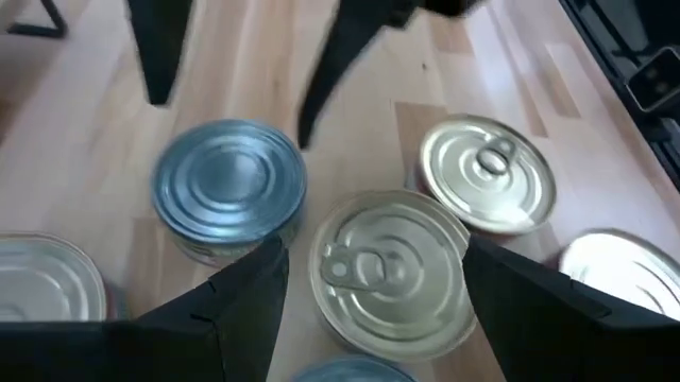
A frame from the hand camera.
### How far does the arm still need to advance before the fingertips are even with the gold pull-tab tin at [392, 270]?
~4.9 centimetres

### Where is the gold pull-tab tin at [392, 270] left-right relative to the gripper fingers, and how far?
right by 1.4 centimetres

